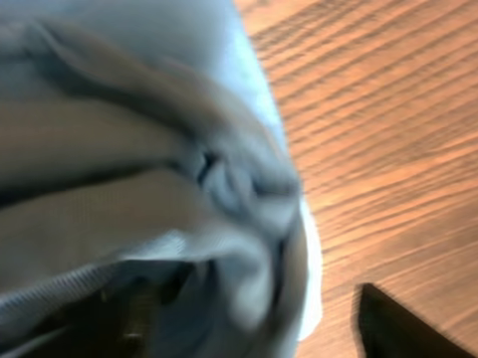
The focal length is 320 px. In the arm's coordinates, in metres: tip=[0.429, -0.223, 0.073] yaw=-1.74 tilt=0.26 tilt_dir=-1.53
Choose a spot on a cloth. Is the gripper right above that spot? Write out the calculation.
Cloth: pixel (119, 177)
Going straight down, the gripper lands at: (221, 197)
Error right in the picture ≈ -0.043 m
Error up in the picture ≈ 0.016 m
Picture right, in the arm's axes = (cos(yaw), sin(yaw)) = (cos(-1.74), sin(-1.74)) = (-0.168, -0.986)
Picture up, in the arm's axes = (-sin(yaw), cos(yaw)) = (0.986, -0.168)
Move = error right · picture right + error up · picture up = -0.043 · (-0.168, -0.986) + 0.016 · (0.986, -0.168) = (0.023, 0.040) m
Target = tip + move = (0.429, -0.223) + (0.023, 0.040) = (0.452, -0.183) m
Length of the move = √(0.023² + 0.040²) = 0.046 m
Lined up (within 0.02 m)? 0.046 ≥ 0.02, so no
